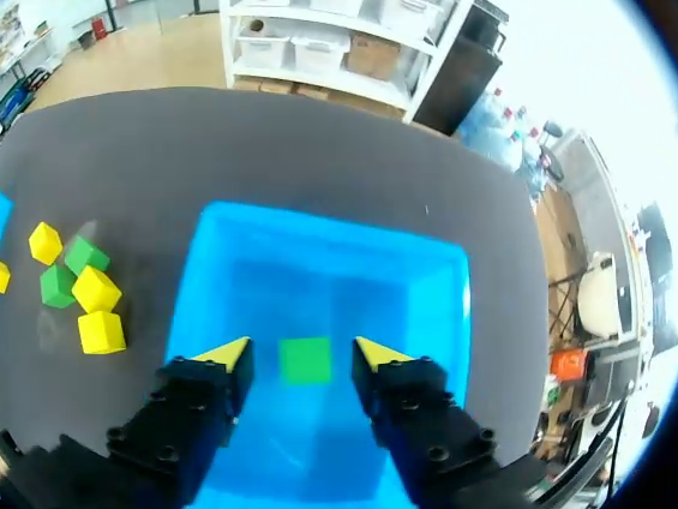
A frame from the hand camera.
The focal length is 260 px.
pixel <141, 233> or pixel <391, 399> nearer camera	pixel <391, 399>
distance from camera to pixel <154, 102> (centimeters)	23.1
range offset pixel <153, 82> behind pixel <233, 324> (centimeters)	93.7
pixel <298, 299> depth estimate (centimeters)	18.9
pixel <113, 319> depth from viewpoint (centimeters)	14.0
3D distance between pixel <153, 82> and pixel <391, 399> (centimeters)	209.1
